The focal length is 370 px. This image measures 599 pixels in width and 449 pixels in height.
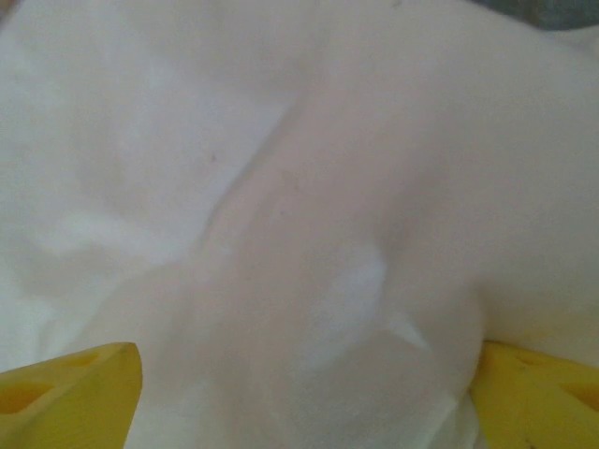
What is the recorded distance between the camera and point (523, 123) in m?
0.10

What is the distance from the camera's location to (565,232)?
0.09m

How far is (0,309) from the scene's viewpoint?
191 mm

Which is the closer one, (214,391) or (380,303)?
(380,303)

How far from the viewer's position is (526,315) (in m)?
0.09

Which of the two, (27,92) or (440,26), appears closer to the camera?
(440,26)

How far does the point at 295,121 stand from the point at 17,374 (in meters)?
0.10

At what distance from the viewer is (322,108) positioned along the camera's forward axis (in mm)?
121

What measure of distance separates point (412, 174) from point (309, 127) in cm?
3.8

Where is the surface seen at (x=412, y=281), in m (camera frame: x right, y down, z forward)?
(0.030, 0.016, 0.100)

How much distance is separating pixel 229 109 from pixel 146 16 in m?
0.07

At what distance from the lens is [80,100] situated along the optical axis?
172 millimetres

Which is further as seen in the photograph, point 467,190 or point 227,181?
point 227,181

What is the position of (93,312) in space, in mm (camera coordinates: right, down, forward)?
(-91, 40, 157)

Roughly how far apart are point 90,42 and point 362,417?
19.3cm

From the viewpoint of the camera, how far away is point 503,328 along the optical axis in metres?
0.10

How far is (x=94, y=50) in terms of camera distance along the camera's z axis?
16.9cm

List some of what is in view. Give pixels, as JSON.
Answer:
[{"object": "folded t-shirt", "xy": [281, 187]}]
